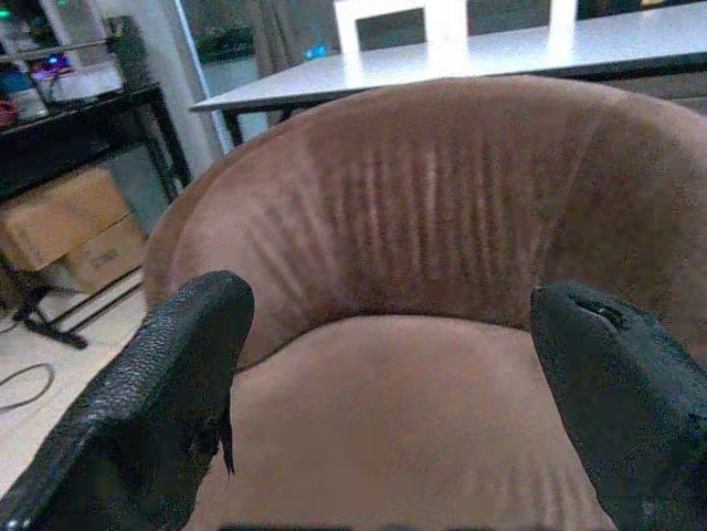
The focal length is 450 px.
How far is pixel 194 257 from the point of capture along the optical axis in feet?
2.176

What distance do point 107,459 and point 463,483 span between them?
486 millimetres

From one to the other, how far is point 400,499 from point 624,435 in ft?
1.519

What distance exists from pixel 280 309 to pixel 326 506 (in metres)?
0.335

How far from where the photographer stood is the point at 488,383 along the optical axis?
60.3 centimetres

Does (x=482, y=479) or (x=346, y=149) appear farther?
(x=346, y=149)

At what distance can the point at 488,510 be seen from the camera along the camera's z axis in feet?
1.489

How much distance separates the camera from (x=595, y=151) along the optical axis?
57.4cm

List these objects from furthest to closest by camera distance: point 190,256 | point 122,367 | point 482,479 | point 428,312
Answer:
point 428,312 > point 190,256 > point 482,479 > point 122,367

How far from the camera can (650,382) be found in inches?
2.59

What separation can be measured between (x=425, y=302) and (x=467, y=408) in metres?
0.218

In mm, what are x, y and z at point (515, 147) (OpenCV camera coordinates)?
(225, -166, 640)

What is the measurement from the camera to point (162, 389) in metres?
0.065

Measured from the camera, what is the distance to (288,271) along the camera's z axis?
2.432 feet

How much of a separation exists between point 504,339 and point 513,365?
0.205ft

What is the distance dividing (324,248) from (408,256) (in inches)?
5.51

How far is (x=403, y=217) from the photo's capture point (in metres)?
0.716

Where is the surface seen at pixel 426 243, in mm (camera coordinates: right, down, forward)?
(110, -32, 712)

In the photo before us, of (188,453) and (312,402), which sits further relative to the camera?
(312,402)

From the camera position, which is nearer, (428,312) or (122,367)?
(122,367)

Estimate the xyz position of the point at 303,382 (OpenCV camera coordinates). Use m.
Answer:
(-0.079, 0.172, 0.659)

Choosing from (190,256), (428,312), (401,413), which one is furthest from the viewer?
(428,312)

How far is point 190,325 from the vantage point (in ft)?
0.245
